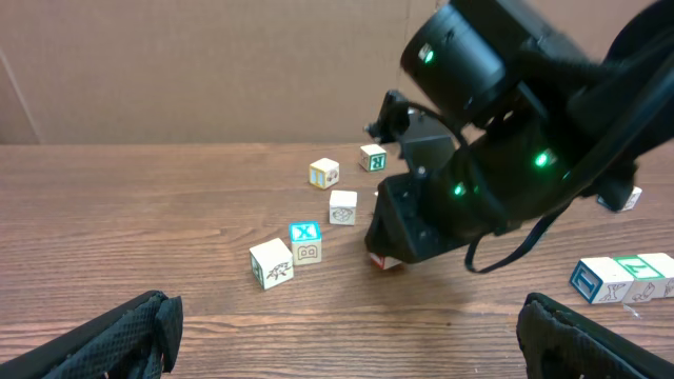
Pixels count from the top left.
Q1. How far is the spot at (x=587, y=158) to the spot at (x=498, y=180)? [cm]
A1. Estimated: 5.0 cm.

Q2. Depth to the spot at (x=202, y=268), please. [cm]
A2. Around 33.5 cm.

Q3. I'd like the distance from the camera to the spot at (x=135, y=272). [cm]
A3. 32.8 cm, roughly.

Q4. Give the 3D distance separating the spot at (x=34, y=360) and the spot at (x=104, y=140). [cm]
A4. 68.8 cm or so.

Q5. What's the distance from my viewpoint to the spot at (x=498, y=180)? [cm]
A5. Estimated at 19.6 cm.

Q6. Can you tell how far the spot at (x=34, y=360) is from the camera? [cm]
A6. 6.1 cm.

